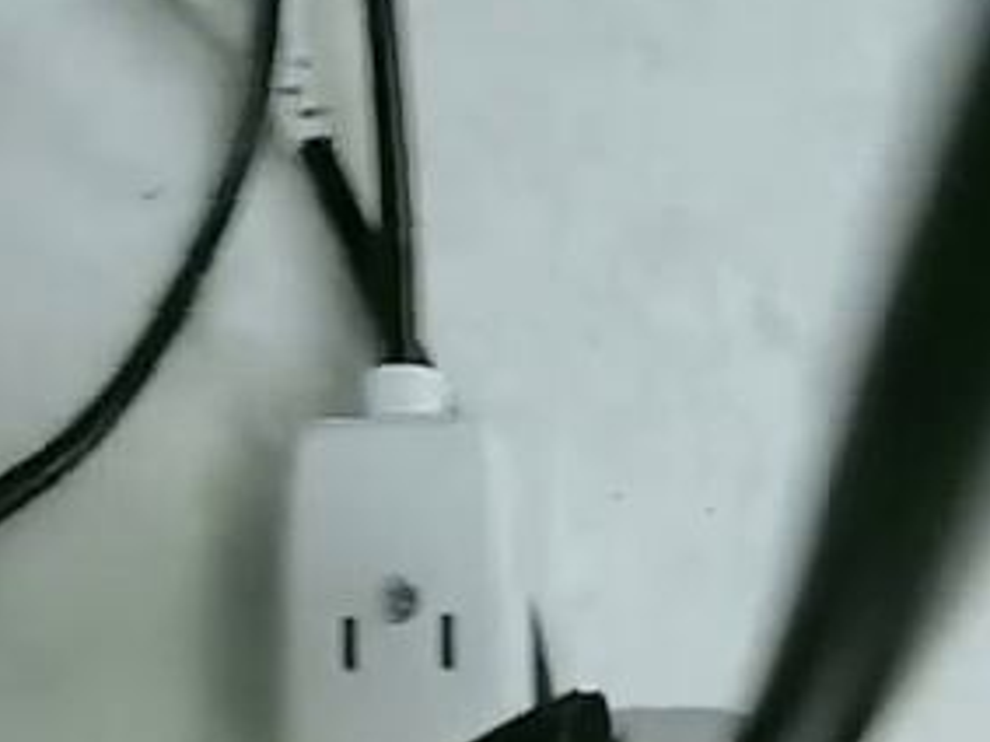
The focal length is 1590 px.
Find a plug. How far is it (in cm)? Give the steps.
Pixel: (411, 659)
Endpoints: (283, 595), (521, 588)
Size in the image = √((521 − 283)² + (595 − 588)²) = 238 px
Physical size ≈ 2.9 cm
Depth = focal length × physical size / size in the image = 1590 × 2.9 / 238 = 19.4 cm
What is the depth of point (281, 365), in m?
0.221
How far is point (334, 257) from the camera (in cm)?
22.6
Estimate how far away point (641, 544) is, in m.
0.223
